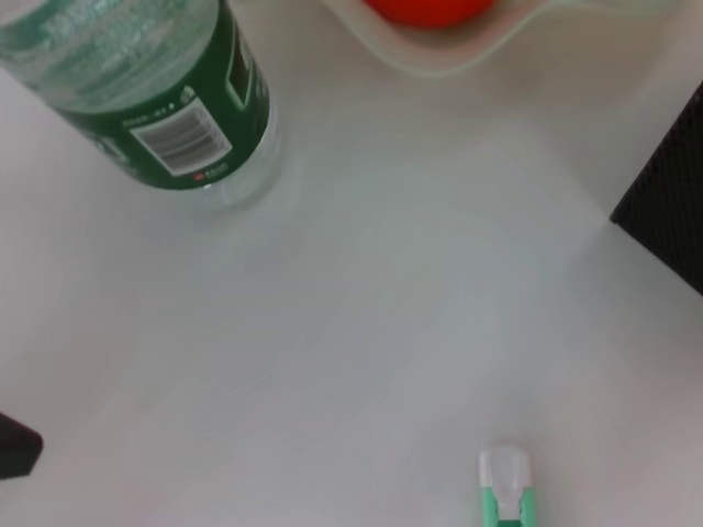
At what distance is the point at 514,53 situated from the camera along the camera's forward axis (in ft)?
0.84

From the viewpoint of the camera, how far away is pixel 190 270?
0.24 m

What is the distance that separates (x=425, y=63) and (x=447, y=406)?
12.4 centimetres

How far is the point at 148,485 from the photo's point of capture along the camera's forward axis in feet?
0.74

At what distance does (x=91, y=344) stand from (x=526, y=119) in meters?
0.18

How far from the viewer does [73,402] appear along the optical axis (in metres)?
0.24

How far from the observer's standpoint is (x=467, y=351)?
225 millimetres

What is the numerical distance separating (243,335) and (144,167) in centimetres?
6.8

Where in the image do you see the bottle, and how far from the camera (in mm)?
[166, 99], 178 mm

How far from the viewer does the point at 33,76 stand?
0.531 feet

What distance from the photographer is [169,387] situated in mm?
234

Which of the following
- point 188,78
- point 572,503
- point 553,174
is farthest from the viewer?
point 553,174

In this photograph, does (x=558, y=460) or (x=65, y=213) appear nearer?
(x=558, y=460)

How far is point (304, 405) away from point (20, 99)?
0.579ft

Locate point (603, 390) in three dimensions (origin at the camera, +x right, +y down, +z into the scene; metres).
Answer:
(0.079, 0.040, 0.216)

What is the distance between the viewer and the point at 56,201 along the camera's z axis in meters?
0.26

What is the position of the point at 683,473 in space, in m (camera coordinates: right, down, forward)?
(0.100, 0.064, 0.206)

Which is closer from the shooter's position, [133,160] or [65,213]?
[133,160]
